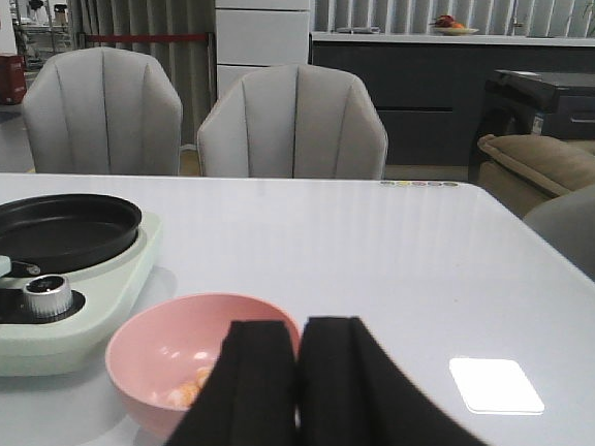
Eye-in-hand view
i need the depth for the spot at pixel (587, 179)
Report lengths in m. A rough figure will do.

1.24 m

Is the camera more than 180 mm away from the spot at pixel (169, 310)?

Yes

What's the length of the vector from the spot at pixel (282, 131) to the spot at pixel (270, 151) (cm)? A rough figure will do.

6 cm

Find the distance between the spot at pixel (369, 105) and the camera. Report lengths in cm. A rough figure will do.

127 cm

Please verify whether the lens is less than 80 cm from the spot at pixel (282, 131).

No

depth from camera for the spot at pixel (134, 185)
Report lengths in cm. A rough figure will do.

85 cm

